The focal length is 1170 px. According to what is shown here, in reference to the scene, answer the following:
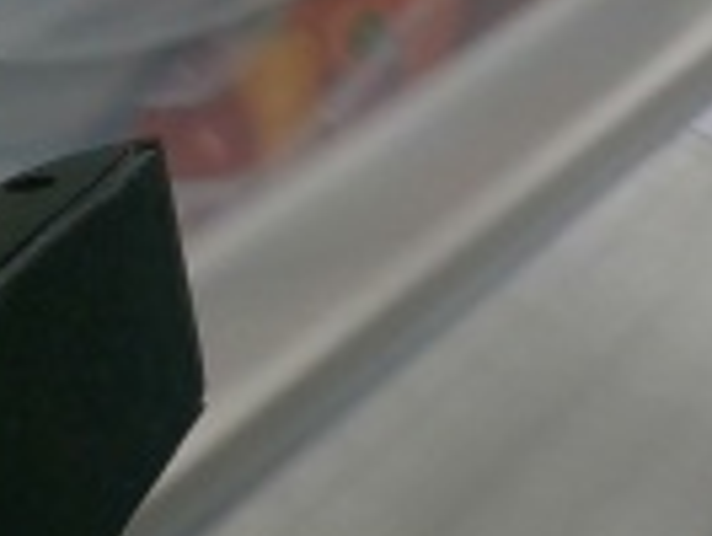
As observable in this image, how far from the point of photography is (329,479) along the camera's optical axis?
0.375 m

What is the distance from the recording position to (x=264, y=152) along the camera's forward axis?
0.592ft

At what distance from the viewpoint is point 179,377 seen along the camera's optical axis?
0.098 m

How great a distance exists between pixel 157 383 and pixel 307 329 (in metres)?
0.075

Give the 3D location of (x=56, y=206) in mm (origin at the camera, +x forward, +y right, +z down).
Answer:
(85, -19, -4)

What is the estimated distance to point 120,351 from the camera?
3.56 inches

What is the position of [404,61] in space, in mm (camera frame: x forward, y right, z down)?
(191, 8, -33)

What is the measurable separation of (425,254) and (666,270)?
253 millimetres

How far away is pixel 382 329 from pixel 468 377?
8.75 inches

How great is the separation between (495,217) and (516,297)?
0.234 metres

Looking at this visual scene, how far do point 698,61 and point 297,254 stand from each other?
0.080 meters

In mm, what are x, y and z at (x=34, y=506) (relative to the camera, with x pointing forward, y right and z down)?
(81, -20, 15)

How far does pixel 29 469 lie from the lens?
0.081 m

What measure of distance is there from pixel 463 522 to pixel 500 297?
0.089 m

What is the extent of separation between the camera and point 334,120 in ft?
0.614

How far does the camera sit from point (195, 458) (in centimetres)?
16.0

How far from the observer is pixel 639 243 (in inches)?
16.49

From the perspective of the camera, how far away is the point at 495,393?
38.5 cm
